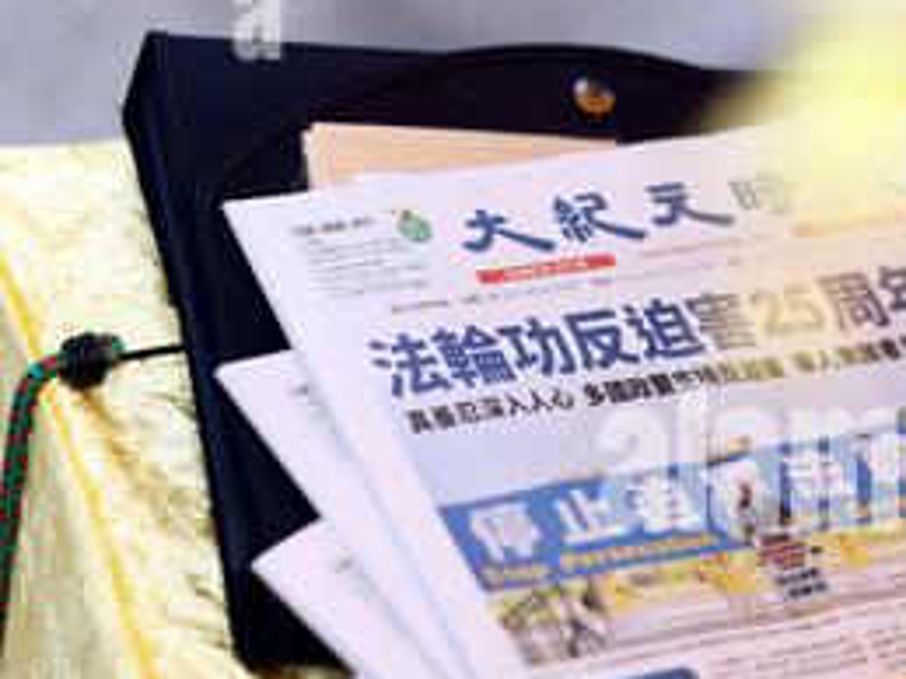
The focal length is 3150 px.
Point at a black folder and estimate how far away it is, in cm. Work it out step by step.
Location: (260, 152)
Edges: (197, 418), (512, 47)
Size in pixels = √((512 − 197)² + (418 − 47)²) = 487 px
Real size ≈ 20.4 cm
Distance = focal length × real size / size in pixels = 3150 × 20.4 / 487 = 132.0 cm
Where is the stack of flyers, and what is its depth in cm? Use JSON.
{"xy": [788, 547], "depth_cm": 122.7}
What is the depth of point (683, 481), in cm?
123.3
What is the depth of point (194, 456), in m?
1.255
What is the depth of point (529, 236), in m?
1.304
